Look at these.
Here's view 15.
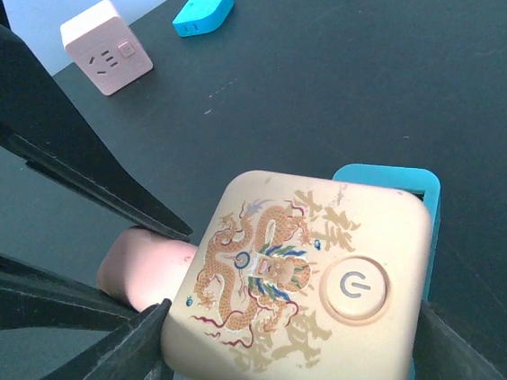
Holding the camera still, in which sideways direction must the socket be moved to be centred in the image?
right
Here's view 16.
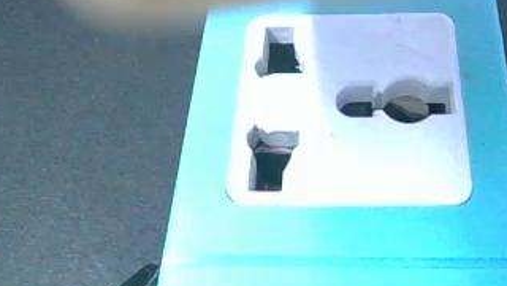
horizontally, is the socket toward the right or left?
right
